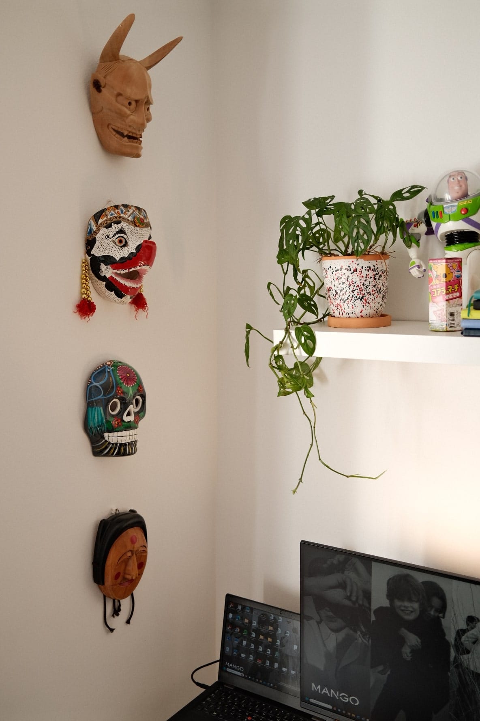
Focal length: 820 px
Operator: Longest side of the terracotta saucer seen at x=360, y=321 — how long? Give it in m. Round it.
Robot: ~0.13 m.
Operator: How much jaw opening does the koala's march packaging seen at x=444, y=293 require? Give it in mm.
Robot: ~61 mm.
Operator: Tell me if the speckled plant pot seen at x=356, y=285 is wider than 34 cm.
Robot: No.
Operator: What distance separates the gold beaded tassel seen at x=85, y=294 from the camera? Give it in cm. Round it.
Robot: ~164 cm.
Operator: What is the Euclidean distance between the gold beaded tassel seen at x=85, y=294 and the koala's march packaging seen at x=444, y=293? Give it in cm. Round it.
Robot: ~70 cm.
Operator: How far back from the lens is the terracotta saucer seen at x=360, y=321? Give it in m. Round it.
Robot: ~1.62 m.
